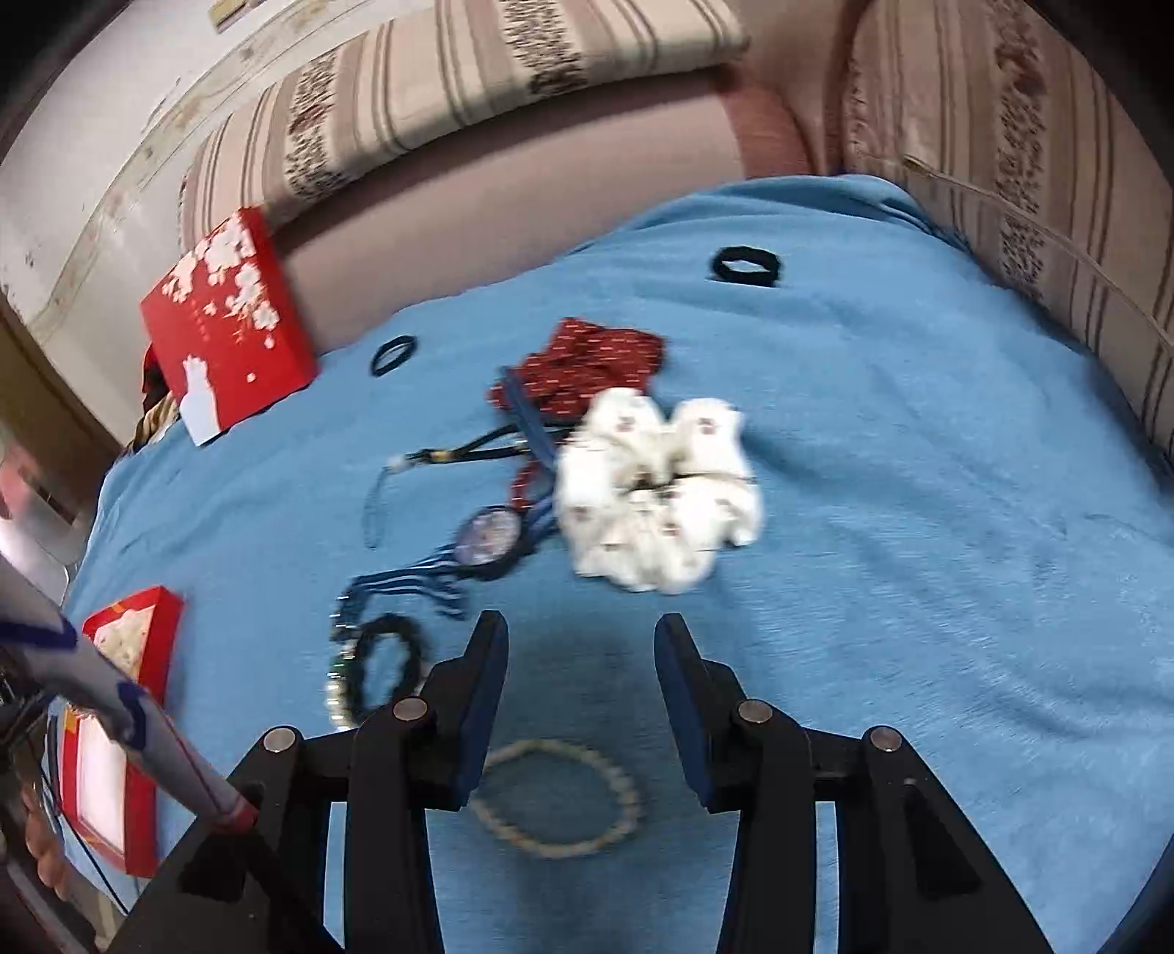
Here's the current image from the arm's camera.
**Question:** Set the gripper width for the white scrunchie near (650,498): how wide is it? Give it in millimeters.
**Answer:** ~80 millimeters

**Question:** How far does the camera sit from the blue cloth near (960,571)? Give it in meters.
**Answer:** ~0.14 meters

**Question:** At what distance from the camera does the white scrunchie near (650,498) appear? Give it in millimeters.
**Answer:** ~177 millimeters

